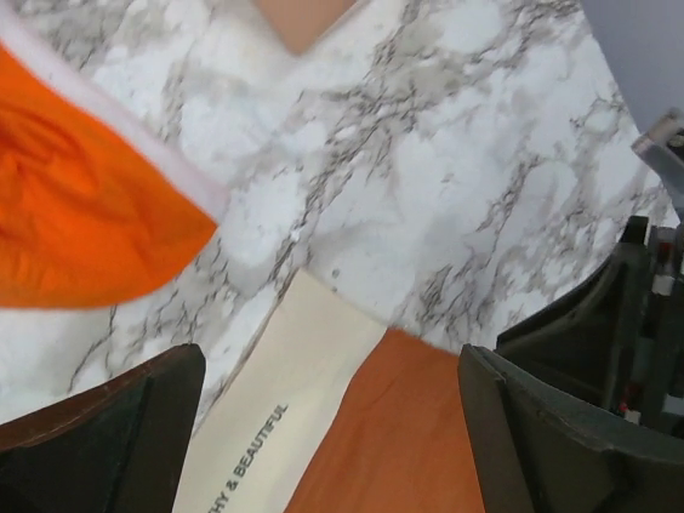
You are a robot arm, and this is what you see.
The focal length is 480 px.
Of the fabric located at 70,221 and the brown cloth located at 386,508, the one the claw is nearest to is the fabric.
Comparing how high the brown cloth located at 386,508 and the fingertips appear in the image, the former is lower.
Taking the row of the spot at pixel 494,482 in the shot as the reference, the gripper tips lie above it.
